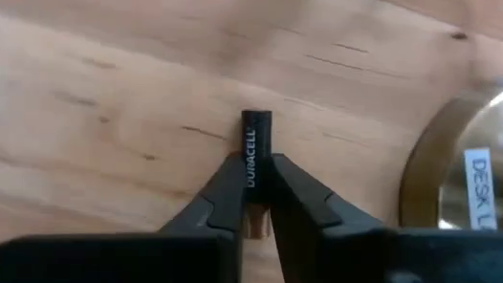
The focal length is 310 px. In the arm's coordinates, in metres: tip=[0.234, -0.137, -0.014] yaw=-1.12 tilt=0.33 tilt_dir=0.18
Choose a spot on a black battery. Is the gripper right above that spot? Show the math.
Black battery: at (255, 141)
Where the gripper would land: (258, 168)
Gap right in the image ~ -0.002 m
Gap up in the image ~ 0.011 m
Image right, in the arm's axes = (cos(yaw), sin(yaw)) = (cos(-1.12), sin(-1.12)) = (0.436, -0.900)
Image up, in the arm's axes = (-sin(yaw), cos(yaw)) = (0.900, 0.436)
Move = gap right * image right + gap up * image up = -0.002 * (0.436, -0.900) + 0.011 * (0.900, 0.436) = (0.009, 0.007) m
Goal = tip + move = (0.234, -0.137) + (0.009, 0.007) = (0.243, -0.130) m
Distance to move = sqrt(0.009**2 + 0.007**2) = 0.011 m
Lined up (within 0.02 m)? 0.011 < 0.02, so yes
